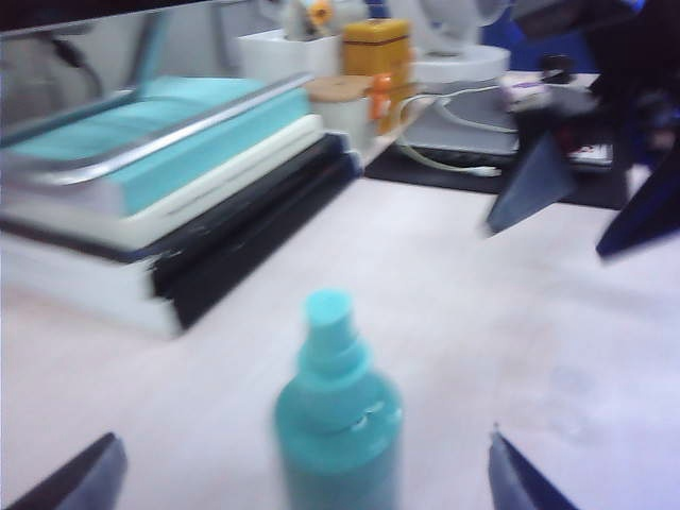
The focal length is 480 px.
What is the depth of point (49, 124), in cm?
40.6
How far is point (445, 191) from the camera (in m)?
0.493
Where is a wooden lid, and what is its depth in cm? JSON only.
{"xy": [334, 89], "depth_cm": 55.5}
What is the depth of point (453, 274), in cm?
36.4
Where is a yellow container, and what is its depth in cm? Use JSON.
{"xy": [376, 47], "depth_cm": 60.8}
